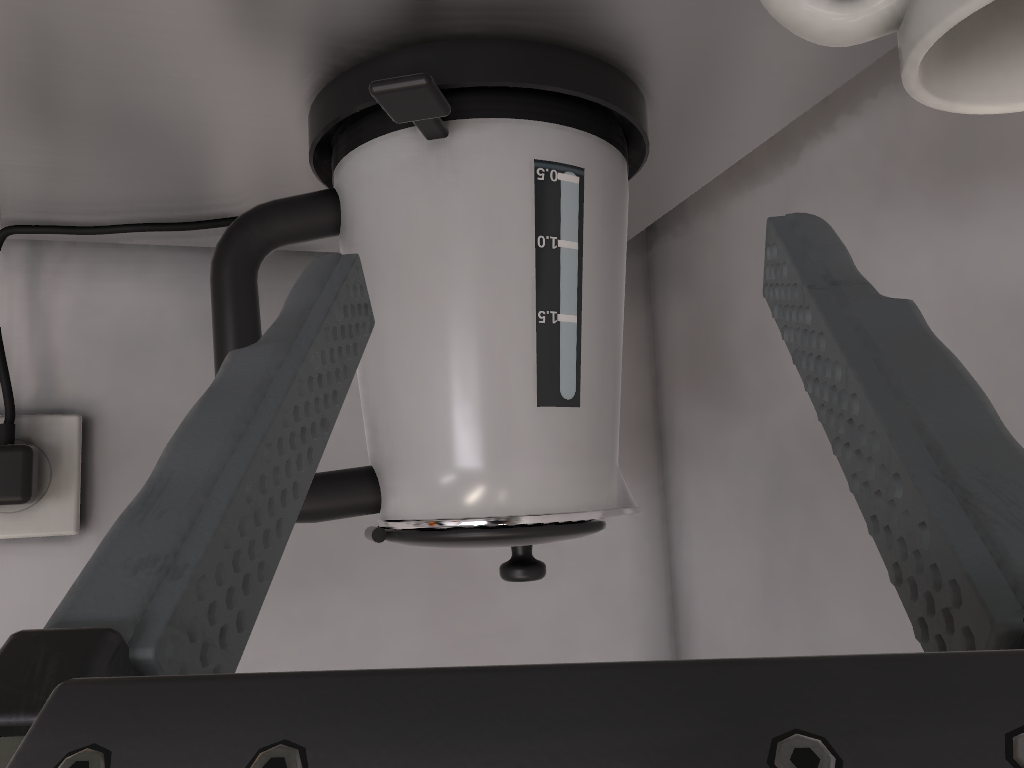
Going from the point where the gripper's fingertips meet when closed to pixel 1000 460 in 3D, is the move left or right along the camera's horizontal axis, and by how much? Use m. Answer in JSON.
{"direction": "right", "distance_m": 0.045}

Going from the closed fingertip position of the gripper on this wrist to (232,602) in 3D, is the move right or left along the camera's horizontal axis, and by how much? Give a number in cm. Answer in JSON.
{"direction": "left", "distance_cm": 4.4}

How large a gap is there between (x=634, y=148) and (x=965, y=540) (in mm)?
379

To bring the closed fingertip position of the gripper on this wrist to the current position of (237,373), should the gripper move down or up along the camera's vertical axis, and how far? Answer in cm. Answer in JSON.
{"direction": "down", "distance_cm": 2.1}

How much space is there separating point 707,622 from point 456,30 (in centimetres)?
48.3

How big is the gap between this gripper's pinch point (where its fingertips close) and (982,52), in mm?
162

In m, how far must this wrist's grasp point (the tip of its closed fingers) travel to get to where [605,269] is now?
0.225

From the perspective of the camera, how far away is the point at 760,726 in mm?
57

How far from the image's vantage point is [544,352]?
1.184 ft

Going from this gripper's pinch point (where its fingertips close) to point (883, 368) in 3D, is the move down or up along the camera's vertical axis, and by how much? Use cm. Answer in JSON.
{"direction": "down", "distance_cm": 2.1}

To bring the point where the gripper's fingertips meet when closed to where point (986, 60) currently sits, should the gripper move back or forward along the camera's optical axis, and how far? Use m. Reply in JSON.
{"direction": "forward", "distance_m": 0.069}

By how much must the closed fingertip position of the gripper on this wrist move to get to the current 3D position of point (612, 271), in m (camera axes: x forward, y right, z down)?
(0.226, 0.039, -0.032)

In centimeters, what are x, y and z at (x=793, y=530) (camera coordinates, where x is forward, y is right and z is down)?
(53.7, 18.6, 9.7)

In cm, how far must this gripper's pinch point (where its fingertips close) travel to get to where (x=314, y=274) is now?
4.9

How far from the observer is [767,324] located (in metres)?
0.563

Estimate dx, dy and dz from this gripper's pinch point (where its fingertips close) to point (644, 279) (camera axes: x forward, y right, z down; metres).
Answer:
(0.567, 0.110, -0.072)

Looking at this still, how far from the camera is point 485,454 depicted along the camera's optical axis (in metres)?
0.355

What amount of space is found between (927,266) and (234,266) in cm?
35.3

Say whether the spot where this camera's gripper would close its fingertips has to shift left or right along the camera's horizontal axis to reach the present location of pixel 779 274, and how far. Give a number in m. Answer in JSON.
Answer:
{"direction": "right", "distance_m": 0.039}

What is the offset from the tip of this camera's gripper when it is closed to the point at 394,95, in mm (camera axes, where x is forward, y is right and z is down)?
(153, -56, -91)
